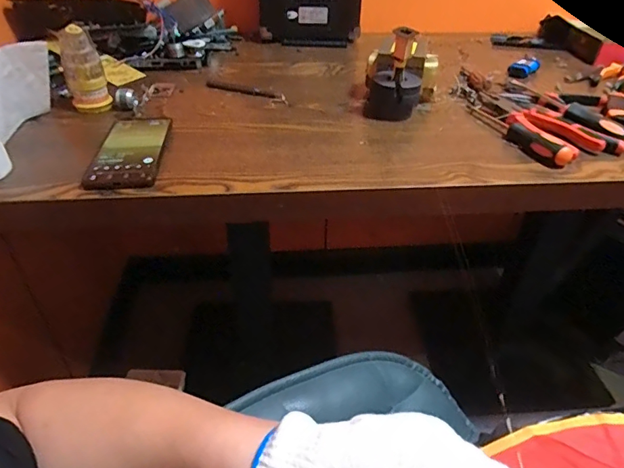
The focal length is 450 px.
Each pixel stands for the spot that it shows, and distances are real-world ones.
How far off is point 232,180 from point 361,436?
31.7 centimetres

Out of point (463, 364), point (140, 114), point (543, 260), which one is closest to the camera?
point (140, 114)

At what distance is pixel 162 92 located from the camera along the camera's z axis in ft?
2.190

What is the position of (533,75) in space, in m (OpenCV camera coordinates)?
(0.389, -0.278, 0.785)

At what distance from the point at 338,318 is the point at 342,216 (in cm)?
33.6

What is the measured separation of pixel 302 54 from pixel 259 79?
6.56 inches

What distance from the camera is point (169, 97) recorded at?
2.138 feet

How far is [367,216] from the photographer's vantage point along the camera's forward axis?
1391 mm

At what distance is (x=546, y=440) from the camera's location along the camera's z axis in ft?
1.348

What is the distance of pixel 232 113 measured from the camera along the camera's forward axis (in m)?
0.611

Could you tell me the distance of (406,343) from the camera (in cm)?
139.4

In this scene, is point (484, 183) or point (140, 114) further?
point (140, 114)

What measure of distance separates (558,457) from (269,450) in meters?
0.283

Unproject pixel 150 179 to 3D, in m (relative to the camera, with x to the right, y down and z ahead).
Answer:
(-0.174, -0.059, 0.481)

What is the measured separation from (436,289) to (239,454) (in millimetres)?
1208

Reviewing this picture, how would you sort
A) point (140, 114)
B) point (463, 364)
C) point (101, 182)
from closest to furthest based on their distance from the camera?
point (101, 182), point (140, 114), point (463, 364)

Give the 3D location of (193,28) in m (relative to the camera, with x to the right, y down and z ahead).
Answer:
(-0.213, -0.370, 0.803)

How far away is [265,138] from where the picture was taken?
56.3 cm

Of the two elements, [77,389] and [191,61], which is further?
[191,61]

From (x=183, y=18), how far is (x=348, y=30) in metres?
0.309

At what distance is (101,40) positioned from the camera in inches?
28.63

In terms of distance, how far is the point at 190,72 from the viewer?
0.721 meters

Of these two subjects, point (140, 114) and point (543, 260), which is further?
point (543, 260)
